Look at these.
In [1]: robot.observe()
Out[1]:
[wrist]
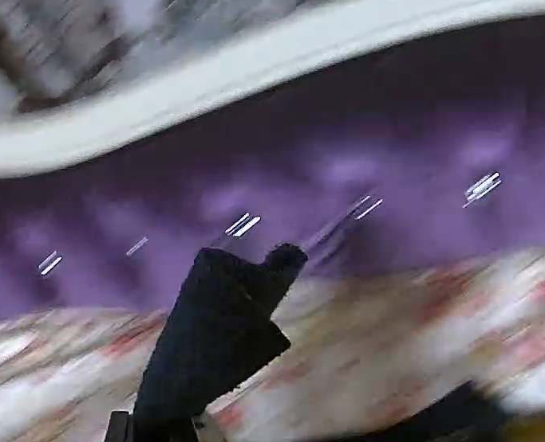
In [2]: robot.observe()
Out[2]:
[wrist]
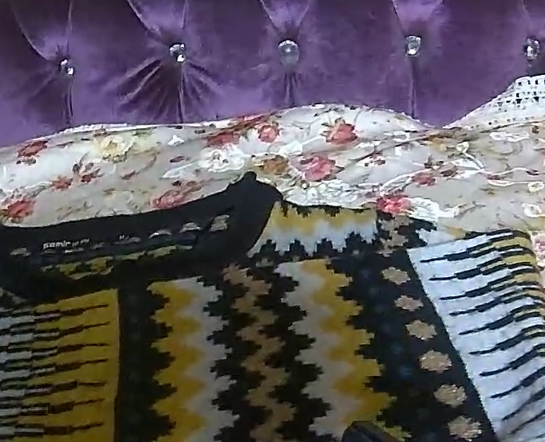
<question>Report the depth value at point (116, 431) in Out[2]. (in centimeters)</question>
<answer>21.3 centimeters</answer>
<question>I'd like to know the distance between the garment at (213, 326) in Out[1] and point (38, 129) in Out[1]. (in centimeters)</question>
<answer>40.1 centimeters</answer>
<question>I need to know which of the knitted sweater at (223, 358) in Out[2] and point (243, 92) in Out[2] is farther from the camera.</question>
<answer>point (243, 92) in Out[2]</answer>
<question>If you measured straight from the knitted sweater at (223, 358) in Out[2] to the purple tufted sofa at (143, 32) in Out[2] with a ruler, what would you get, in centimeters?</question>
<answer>29.3 centimeters</answer>
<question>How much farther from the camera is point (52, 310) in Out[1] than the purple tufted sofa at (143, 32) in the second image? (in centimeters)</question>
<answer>6.6 centimeters</answer>
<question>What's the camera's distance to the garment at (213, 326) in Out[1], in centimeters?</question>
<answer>12.6 centimeters</answer>
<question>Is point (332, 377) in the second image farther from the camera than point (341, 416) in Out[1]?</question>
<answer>no</answer>
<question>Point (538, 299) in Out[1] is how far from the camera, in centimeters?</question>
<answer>35.6 centimeters</answer>
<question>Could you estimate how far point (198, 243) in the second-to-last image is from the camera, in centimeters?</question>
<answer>45.3 centimeters</answer>
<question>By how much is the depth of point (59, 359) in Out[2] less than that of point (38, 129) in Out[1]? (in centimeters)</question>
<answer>22.4 centimeters</answer>
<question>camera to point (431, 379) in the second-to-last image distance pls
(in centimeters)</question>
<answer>32.9 centimeters</answer>
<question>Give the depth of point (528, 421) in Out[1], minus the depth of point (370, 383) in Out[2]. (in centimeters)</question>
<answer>5.6 centimeters</answer>
